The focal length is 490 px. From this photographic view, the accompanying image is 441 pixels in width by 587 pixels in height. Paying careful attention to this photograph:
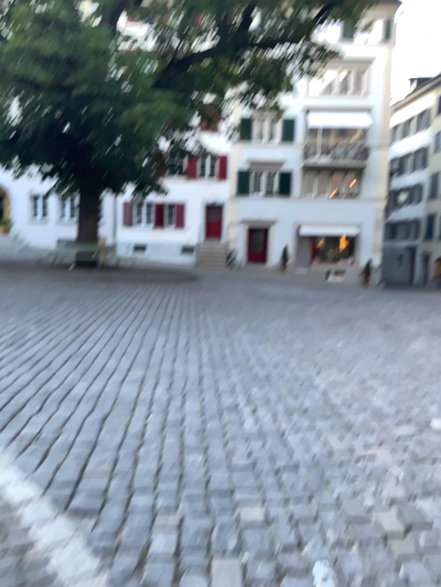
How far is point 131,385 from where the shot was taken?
4.17 metres

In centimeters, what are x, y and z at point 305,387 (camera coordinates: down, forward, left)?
(89, 434, -76)

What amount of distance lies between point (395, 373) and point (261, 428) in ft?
6.61

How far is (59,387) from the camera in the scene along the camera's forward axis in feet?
13.2

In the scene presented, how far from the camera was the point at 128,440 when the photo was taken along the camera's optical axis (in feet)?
10.2

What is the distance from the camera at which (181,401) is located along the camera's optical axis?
12.6 ft

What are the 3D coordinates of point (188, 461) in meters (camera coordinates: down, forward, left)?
(1.02, 2.87, 0.18)

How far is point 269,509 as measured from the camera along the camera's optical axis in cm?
240

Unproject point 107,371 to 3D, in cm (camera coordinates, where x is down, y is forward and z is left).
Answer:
(77, 450, 102)

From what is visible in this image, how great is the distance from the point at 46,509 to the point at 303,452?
1.52 m

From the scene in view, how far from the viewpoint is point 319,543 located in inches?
84.1

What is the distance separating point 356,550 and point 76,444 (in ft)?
5.70

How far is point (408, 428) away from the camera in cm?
346

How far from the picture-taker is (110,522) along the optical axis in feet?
7.30

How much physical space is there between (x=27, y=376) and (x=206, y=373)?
1.59 metres

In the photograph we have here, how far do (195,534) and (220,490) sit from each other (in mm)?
399

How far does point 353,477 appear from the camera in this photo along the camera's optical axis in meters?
2.76
